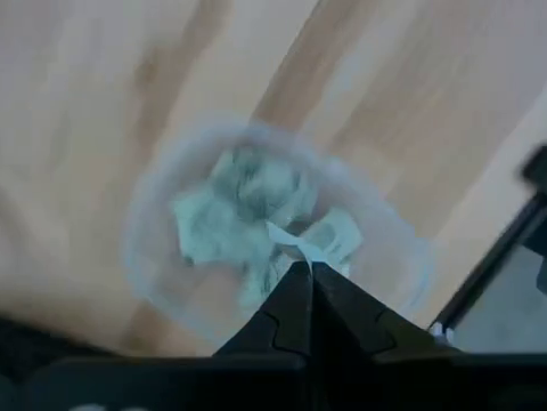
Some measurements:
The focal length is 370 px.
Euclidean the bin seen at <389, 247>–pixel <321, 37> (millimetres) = 127
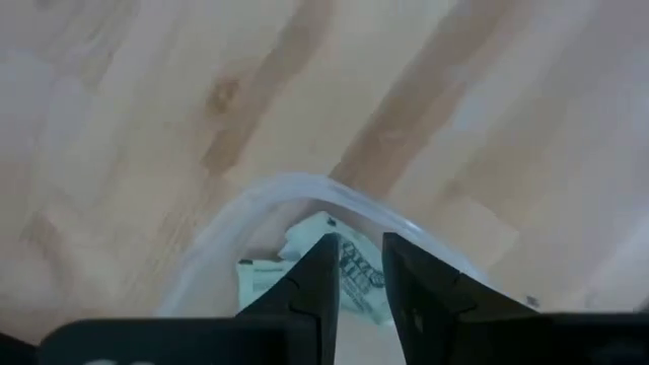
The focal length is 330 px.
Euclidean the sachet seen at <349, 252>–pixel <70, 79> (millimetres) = 128
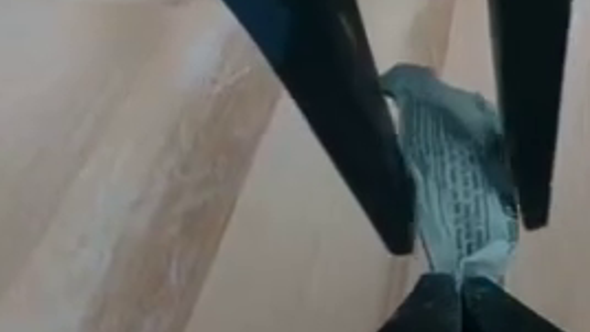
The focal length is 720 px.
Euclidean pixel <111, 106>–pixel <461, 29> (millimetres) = 112
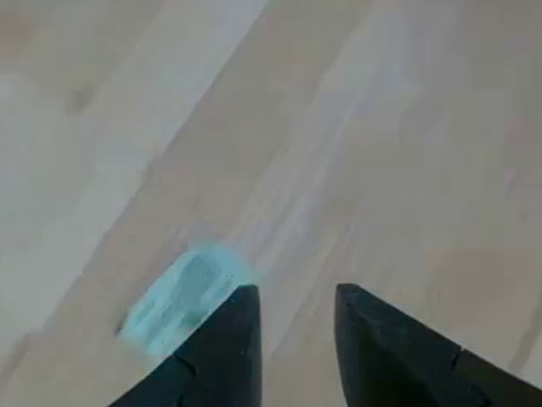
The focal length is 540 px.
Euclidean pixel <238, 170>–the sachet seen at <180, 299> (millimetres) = 65
